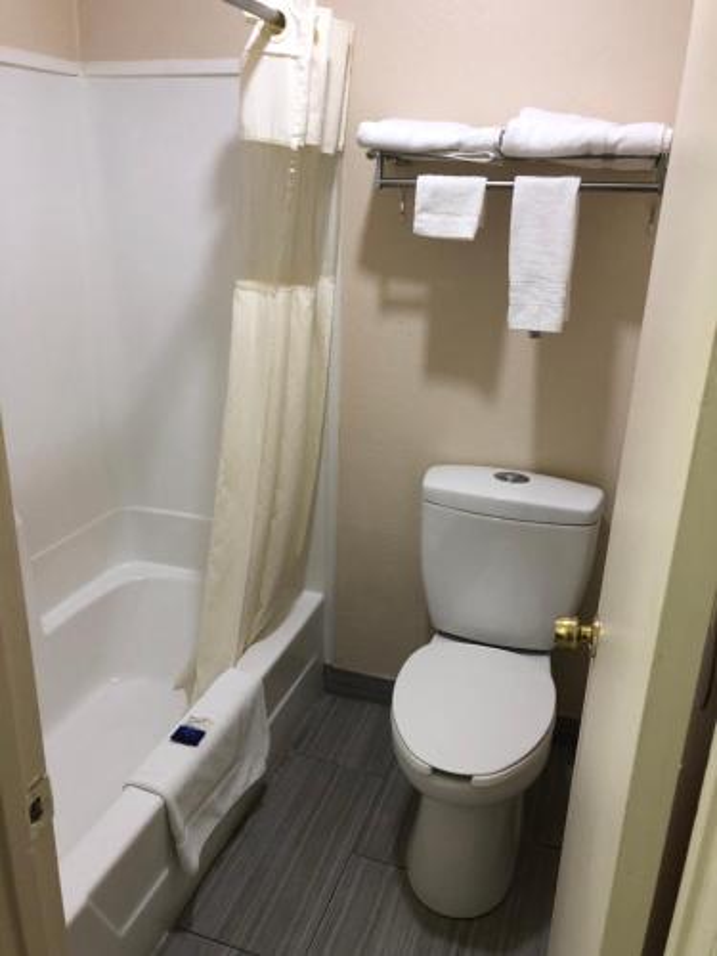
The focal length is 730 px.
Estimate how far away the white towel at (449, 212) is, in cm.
168.6
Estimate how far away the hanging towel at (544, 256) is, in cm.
163.2
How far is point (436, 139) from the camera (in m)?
1.659
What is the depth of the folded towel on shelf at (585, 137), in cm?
155.7
